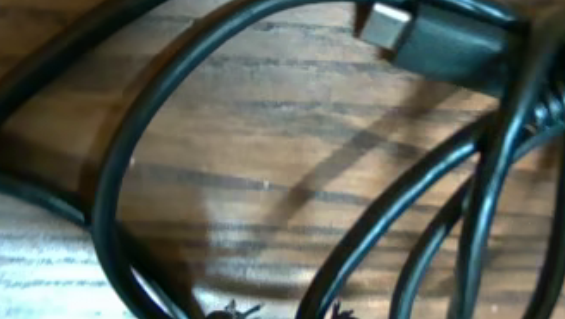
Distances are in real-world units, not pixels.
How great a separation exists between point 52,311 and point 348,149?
0.202 ft

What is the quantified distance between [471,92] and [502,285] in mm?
50

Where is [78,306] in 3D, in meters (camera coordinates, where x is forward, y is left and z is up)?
(0.103, 0.037, -0.027)

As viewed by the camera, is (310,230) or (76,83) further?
(310,230)

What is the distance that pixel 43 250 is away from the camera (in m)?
0.097

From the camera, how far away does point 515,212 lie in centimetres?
12.2

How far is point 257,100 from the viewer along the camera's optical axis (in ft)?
0.316

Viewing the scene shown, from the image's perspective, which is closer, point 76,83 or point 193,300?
point 76,83

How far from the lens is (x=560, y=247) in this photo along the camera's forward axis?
109 mm

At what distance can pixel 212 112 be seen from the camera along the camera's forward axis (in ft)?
0.312

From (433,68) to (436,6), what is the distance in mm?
11

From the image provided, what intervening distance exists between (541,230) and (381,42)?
6.3cm

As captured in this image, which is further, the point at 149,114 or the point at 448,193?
the point at 448,193

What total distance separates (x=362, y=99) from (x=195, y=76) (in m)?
0.030

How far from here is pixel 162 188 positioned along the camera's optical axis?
0.098 metres

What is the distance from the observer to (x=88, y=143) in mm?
92

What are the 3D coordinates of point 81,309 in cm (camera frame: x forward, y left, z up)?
(10.4, 3.7, -2.8)

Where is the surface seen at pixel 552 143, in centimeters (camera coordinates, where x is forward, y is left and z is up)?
(11.7, -5.7, 0.3)

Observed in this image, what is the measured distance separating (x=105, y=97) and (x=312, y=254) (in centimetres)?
5.0

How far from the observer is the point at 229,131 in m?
0.097

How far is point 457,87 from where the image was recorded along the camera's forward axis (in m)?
0.106
